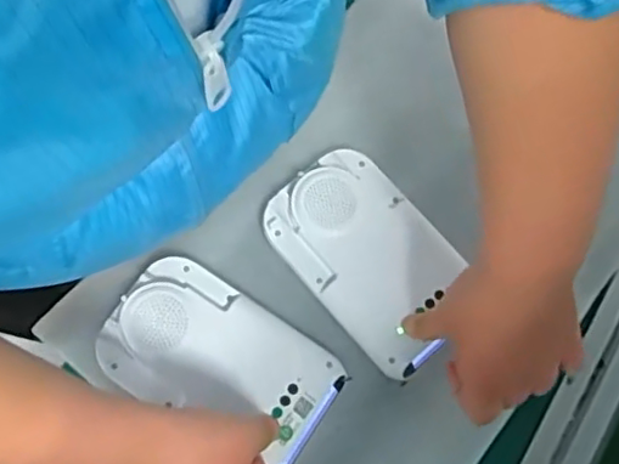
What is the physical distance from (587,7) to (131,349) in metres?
0.338

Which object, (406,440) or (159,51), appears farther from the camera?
(406,440)

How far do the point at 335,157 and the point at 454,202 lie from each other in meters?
0.091

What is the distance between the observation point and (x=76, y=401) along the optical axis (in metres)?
0.349

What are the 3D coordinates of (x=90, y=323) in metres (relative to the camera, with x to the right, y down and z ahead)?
(-0.148, 0.062, 0.486)

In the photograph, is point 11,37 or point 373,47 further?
point 373,47

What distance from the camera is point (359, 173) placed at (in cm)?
51.8

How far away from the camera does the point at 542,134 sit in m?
0.323

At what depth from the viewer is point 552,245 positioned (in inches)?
13.63

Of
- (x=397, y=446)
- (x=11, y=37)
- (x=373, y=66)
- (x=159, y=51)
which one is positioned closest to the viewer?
(x=11, y=37)

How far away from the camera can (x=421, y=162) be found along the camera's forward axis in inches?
21.10

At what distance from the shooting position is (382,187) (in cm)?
51.8

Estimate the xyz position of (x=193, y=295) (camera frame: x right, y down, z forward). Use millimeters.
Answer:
(-77, 43, 481)

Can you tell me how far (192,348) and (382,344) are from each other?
0.126m

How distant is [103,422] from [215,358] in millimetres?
120

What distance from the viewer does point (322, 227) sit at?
1.646 ft

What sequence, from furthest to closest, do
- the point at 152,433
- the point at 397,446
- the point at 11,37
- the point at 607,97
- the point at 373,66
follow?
the point at 373,66, the point at 397,446, the point at 152,433, the point at 607,97, the point at 11,37

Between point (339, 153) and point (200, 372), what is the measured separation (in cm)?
18.3

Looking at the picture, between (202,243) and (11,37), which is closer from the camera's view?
(11,37)

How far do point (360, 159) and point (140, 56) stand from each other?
333 mm

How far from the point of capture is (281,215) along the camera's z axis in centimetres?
50.5

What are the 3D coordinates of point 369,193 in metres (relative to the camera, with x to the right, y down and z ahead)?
(0.042, -0.027, 0.510)

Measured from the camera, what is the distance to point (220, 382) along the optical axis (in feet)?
1.523
